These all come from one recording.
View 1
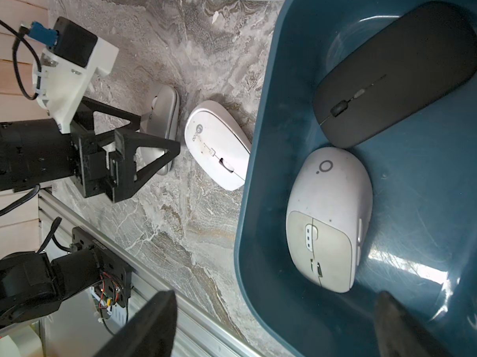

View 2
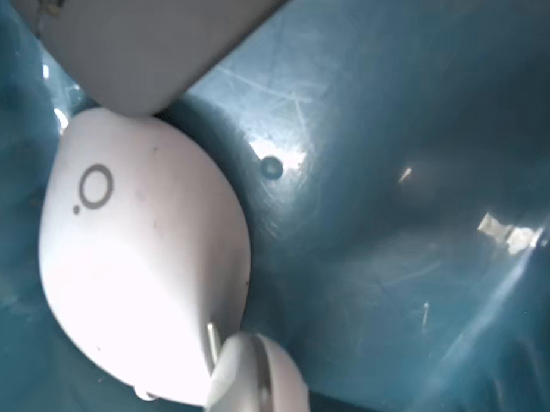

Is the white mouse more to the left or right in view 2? left
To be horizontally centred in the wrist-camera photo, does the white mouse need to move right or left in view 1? left
